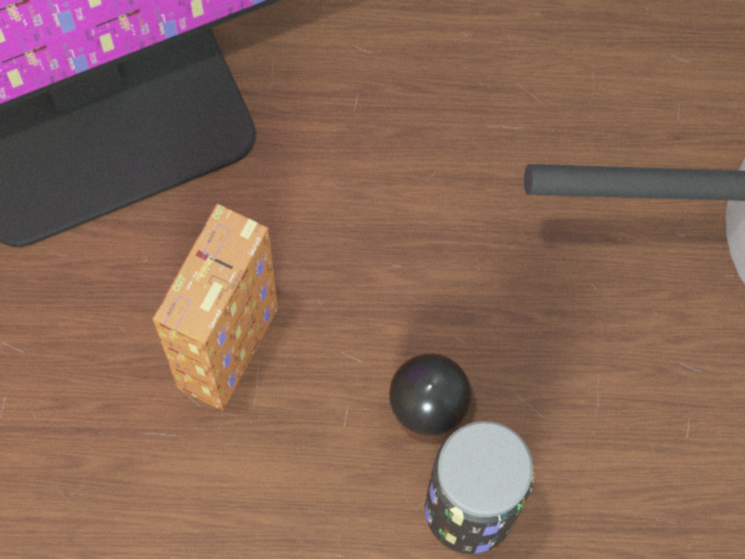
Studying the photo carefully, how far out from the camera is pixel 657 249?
52.81 inches

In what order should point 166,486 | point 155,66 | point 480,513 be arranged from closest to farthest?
point 480,513 < point 166,486 < point 155,66

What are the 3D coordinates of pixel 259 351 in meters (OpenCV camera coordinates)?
(-0.085, 0.054, 1.311)

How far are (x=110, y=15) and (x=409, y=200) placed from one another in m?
0.276

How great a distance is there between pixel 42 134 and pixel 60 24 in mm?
159

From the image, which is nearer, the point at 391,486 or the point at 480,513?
the point at 480,513

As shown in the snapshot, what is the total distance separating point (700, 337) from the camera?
1320 mm

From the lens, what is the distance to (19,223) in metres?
1.329

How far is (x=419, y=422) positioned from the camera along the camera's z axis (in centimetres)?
124.9

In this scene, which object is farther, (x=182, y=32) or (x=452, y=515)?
(x=182, y=32)

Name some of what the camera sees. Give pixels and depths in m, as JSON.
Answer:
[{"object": "ball", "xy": [430, 394], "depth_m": 1.241}]

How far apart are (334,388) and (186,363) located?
0.142m

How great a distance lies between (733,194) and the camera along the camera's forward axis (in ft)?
4.053

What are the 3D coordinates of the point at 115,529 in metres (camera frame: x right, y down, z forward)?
(-0.188, 0.182, 1.267)

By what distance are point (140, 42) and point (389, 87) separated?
21.0 centimetres

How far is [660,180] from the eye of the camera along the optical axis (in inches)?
48.09

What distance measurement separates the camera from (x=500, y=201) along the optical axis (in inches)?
53.21

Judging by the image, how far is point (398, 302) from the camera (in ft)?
4.346
